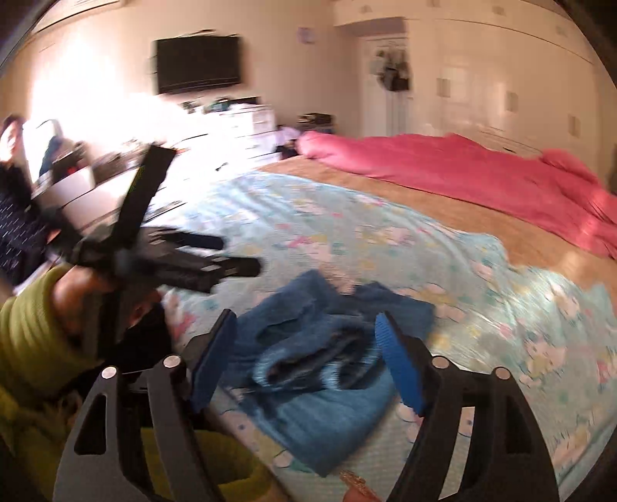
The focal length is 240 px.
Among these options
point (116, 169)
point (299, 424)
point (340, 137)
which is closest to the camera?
point (299, 424)

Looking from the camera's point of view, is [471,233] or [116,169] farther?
[116,169]

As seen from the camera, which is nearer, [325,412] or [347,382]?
[325,412]

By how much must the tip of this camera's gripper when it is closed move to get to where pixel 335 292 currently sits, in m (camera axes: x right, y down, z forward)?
(0.035, 0.010, 0.159)

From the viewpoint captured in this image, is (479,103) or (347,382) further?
(479,103)

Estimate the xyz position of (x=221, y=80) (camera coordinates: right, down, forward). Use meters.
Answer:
(-0.678, -1.386, 1.433)

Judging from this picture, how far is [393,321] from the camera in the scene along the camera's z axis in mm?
103

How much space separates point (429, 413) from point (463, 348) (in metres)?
0.239

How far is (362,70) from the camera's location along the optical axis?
2.630m

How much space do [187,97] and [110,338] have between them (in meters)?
1.903

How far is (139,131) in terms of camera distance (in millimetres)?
1219

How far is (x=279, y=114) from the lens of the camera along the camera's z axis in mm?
2043

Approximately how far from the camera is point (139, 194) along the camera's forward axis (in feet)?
0.462

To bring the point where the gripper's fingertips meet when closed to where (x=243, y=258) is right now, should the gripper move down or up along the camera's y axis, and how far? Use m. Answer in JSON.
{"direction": "up", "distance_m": 0.033}

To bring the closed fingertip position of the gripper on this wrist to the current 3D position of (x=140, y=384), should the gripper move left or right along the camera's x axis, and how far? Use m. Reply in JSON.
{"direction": "left", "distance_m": 0.062}

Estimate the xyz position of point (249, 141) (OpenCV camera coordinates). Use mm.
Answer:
(-428, -854, 1613)

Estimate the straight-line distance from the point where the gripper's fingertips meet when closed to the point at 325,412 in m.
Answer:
0.123

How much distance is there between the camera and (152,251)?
149 millimetres

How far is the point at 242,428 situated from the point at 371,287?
0.237 m

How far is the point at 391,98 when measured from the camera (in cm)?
263.8

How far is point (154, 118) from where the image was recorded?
1.255 meters

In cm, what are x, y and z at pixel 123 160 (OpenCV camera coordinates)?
(-126.2, -64.6, 118.3)

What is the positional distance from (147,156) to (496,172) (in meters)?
0.889

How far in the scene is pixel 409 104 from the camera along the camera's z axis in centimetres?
250.4

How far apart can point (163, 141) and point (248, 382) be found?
1823 millimetres

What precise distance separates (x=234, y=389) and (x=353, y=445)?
0.446ft

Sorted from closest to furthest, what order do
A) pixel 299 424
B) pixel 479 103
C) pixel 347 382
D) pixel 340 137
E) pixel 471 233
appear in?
pixel 299 424, pixel 347 382, pixel 471 233, pixel 340 137, pixel 479 103
